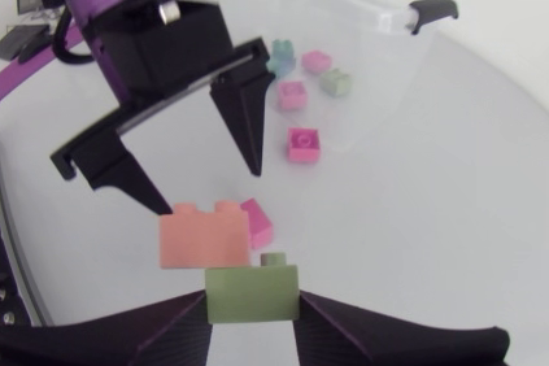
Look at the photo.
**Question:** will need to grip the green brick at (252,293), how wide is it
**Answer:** Best guess: 19 mm.

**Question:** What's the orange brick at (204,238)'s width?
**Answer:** Roughly 20 mm.

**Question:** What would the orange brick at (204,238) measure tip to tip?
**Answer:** It's 32 mm long.

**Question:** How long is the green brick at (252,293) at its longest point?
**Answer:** Around 31 mm, longest side.

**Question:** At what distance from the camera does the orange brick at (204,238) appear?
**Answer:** About 103 mm from the camera.

